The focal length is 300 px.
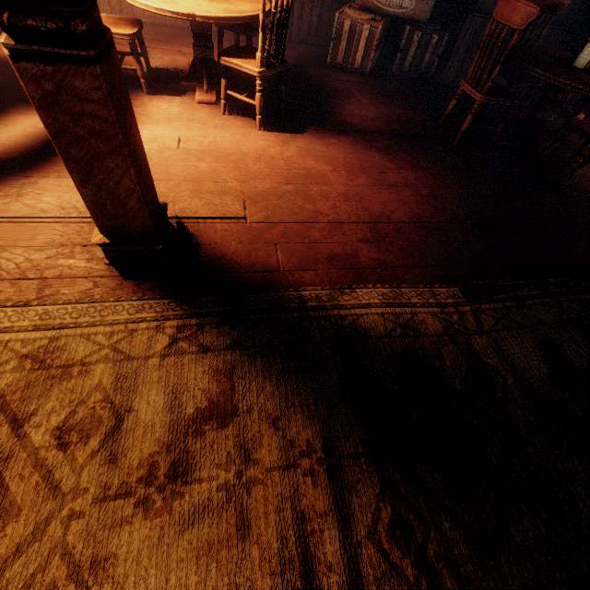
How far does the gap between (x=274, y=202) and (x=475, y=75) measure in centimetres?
274

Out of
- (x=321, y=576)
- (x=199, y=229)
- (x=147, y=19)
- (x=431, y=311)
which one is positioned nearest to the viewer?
(x=321, y=576)

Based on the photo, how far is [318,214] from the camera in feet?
7.88

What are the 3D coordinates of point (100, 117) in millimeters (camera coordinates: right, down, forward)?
(-800, -731, 1216)

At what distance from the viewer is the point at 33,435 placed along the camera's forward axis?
124 centimetres

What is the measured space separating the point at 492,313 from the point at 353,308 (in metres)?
0.97

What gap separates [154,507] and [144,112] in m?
3.38

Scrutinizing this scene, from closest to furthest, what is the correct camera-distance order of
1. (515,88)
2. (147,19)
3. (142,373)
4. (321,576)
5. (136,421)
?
1. (321,576)
2. (136,421)
3. (142,373)
4. (147,19)
5. (515,88)

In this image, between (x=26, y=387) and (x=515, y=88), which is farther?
(x=515, y=88)

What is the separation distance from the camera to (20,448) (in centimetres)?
121

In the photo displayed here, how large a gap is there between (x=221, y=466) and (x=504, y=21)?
4.21 m

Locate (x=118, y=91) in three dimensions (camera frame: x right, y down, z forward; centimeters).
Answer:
(-75, -87, 126)

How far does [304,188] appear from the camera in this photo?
2586mm

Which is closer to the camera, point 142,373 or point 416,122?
point 142,373

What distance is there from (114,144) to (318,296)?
1.29 meters

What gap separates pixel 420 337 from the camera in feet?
5.83

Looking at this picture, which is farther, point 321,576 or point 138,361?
point 138,361

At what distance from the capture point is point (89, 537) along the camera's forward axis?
3.54 ft

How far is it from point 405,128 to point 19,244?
387cm

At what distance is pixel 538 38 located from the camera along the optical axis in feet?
12.2

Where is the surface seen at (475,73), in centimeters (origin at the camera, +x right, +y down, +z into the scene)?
(192, -237, 315)

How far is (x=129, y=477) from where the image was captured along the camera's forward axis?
120cm

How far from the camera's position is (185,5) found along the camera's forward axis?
2.55 metres
